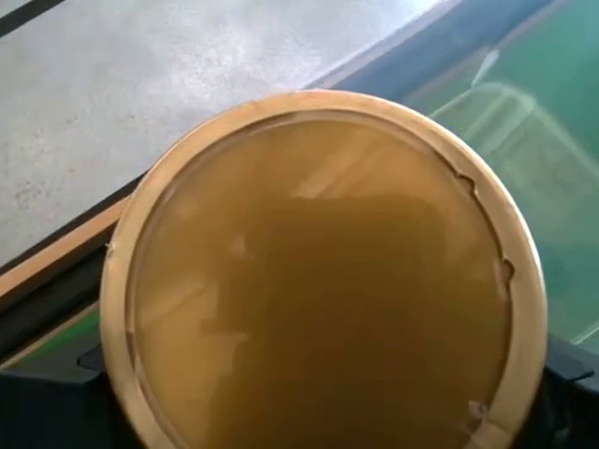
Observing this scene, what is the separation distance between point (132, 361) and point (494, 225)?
61 millimetres

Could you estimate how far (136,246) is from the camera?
0.06 metres

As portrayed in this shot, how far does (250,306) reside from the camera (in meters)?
0.07

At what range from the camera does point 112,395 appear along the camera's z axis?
5.9 centimetres

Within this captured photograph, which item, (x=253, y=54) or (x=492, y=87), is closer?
(x=492, y=87)

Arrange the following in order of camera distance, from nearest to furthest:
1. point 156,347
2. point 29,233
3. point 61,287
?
point 156,347 → point 61,287 → point 29,233

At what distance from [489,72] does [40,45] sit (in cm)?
140.7

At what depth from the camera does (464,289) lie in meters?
0.07

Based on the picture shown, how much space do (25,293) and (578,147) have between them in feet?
0.86

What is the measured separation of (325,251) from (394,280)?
0.01 meters

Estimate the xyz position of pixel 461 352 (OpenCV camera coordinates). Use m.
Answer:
(0.025, 0.020, 0.063)

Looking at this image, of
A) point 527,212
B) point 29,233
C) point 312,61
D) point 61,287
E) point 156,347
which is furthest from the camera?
point 312,61

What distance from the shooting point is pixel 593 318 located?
18.0 cm

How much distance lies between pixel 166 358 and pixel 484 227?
0.177ft

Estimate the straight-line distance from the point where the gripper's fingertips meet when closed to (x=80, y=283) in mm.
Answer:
115

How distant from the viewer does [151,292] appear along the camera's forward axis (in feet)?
0.21

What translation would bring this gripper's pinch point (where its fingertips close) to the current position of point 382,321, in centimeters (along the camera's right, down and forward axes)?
(1.2, -0.5, -4.4)

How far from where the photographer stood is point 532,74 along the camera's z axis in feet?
0.69

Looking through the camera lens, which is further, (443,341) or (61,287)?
(61,287)

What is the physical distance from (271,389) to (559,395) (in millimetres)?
42

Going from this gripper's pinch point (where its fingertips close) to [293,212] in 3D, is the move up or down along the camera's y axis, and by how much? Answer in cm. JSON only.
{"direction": "up", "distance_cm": 2.2}

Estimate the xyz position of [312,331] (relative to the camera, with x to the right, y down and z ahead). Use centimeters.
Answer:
(0.2, 1.7, 6.6)

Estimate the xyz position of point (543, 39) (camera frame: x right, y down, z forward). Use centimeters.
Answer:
(12.5, -9.5, 21.7)

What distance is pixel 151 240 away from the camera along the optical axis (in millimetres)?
64

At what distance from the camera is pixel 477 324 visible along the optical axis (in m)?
0.06

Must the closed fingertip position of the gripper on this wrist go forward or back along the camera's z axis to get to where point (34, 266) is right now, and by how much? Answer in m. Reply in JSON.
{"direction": "forward", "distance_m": 0.056}

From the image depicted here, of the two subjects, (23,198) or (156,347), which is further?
(23,198)
